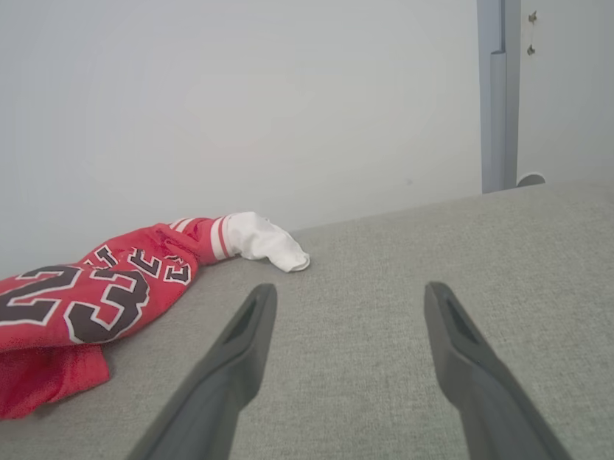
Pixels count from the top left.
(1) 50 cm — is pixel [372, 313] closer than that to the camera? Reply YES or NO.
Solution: YES
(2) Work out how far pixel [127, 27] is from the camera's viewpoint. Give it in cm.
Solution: 43.7 cm
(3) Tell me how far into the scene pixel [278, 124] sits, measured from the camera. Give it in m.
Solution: 0.487 m
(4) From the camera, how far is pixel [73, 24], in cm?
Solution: 43.7 cm
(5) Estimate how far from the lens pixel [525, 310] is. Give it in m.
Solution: 0.208 m
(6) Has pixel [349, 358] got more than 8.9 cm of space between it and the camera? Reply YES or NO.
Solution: YES
